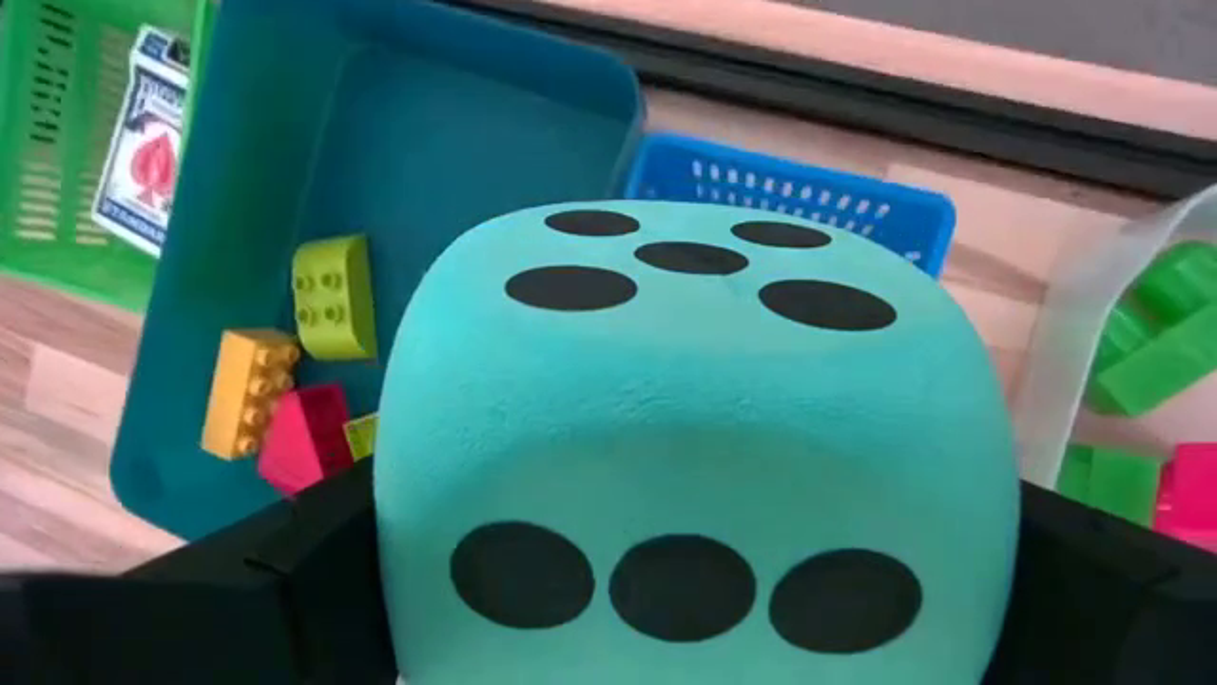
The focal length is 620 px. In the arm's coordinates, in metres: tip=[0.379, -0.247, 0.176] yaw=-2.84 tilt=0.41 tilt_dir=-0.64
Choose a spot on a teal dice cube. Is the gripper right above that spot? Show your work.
Teal dice cube: at (698, 472)
Spot straight below the gripper: (669, 449)
Gap right in the picture ≈ 0.011 m
Gap up in the picture ≈ 0.007 m, ignoring height (the point only appears below the landing spot because of the viewpoint)
Picture right, in the arm's axes = (cos(yaw), sin(yaw)) = (cos(-2.84), sin(-2.84)) = (-0.955, -0.297)
Picture up, in the arm's axes = (-sin(yaw), cos(yaw)) = (0.297, -0.955)
Move = gap right · picture right + gap up · picture up = 0.011 · (-0.955, -0.297) + 0.007 · (0.297, -0.955) = (-0.008, -0.010) m
Goal = tip + move = (0.379, -0.247) + (-0.008, -0.010) = (0.371, -0.257) m
Length of the move = √((-0.008)² + (-0.010)²) = 0.013 m
Lined up (within 0.02 m)? 0.013 < 0.02, so yes
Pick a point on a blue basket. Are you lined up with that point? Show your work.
Blue basket: at (691, 170)
Spot straight below the gripper: (669, 449)
Gap right in the picture ≈ -0.013 m, ignoring height (the point only appears right of the landing spot because of the viewpoint)
Gap up in the picture ≈ 0.083 m
Picture right, in the arm's axes = (cos(yaw), sin(yaw)) = (cos(-2.84), sin(-2.84)) = (-0.955, -0.297)
Picture up, in the arm's axes = (-sin(yaw), cos(yaw)) = (0.297, -0.955)
Move = gap right · picture right + gap up · picture up = -0.013 · (-0.955, -0.297) + 0.083 · (0.297, -0.955) = (0.037, -0.075) m
Goal = tip + move = (0.379, -0.247) + (0.037, -0.075) = (0.416, -0.322) m
Length of the move = √(0.037² + (-0.075)²) = 0.084 m
Lined up (within 0.02 m)? 0.084 ≥ 0.02, so no
